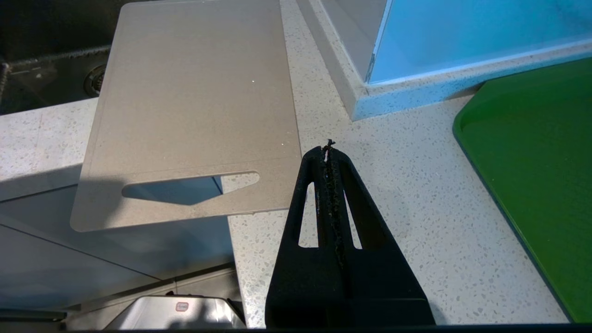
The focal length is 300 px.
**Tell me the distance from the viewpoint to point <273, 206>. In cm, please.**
~32.3 centimeters

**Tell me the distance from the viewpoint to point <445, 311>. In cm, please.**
~27.7 centimeters

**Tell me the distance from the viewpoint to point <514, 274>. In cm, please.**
~29.3 centimeters

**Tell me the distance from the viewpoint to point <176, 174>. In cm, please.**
~34.1 centimeters

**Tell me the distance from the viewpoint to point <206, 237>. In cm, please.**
~76.2 centimeters

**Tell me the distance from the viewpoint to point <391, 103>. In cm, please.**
~36.8 centimeters

